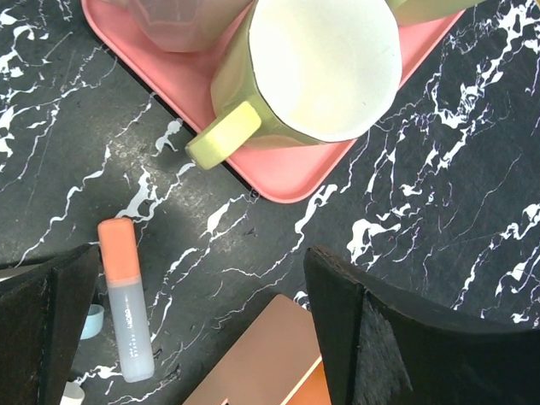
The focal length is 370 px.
1. If you convert top-origin pixel y to y-up coordinates using y' = height - y, which has the larger y', the highlighter pen at column 115, row 230 or the yellow-green cup at column 304, row 85?
the yellow-green cup
2. If the robot must leave behind whichever item appears nearer the top of the photo, which of the yellow-green cup at column 304, row 85 or the highlighter pen at column 115, row 230 does it take?
the highlighter pen
3. If we cropped this photo down to only its right half, would the highlighter pen at column 115, row 230 still be in it?
no
4. Listing them left to right as the camera sees them, which should I name first, the yellow-green cup at column 304, row 85 or the highlighter pen at column 115, row 230?
the highlighter pen
